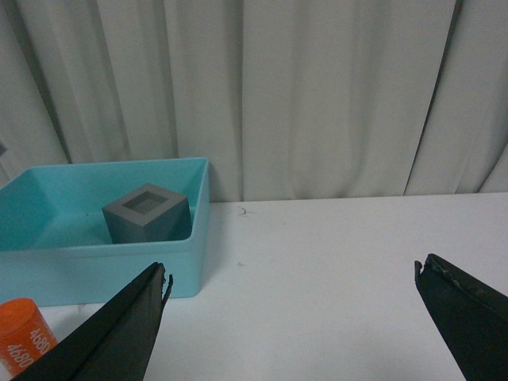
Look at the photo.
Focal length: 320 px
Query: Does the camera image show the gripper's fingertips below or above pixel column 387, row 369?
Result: above
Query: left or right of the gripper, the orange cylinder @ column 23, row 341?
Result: left
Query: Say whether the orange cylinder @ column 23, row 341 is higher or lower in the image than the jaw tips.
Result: lower
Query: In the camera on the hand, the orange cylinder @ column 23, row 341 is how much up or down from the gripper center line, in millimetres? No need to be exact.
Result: down by 205mm
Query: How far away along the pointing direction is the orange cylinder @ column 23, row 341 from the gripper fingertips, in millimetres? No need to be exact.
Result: 114mm
